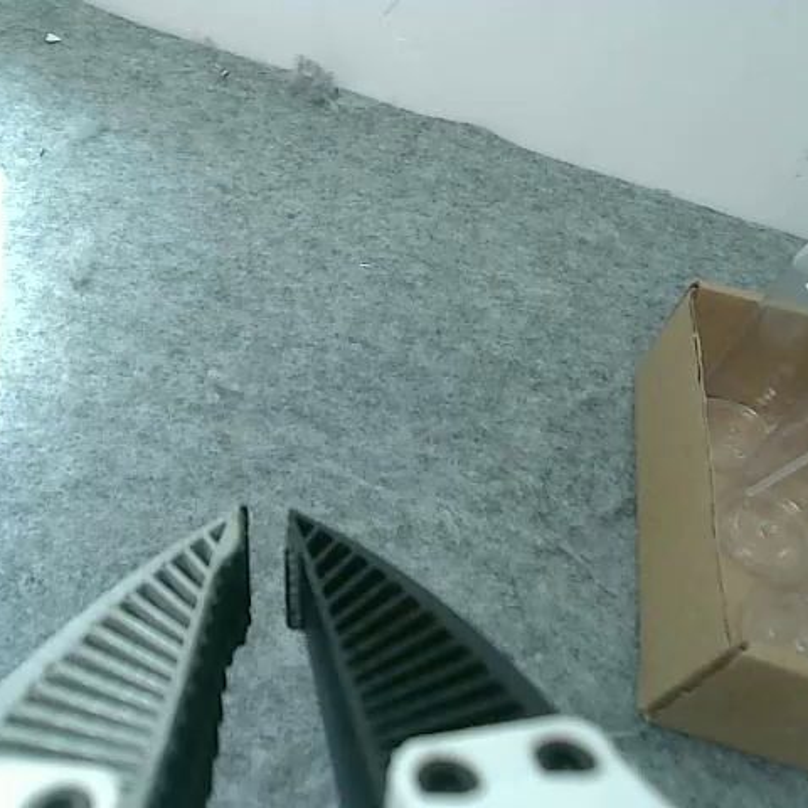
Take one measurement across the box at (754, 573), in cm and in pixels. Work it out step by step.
Actual size ~ 17.7 cm
Edge pixels: (754, 295), (754, 753)
Size in the image = 753 - 295 = 458 px
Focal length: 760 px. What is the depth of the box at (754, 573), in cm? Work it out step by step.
Depth = focal length * actual size / size in the image = 760 * 17.7 / 458 = 29.4 cm
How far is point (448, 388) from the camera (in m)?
0.352
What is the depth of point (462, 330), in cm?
38.0
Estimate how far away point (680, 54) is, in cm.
43.7
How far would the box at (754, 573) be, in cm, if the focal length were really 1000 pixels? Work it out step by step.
Depth = focal length * actual size / size in the image = 1000 * 17.7 / 458 = 38.6 cm
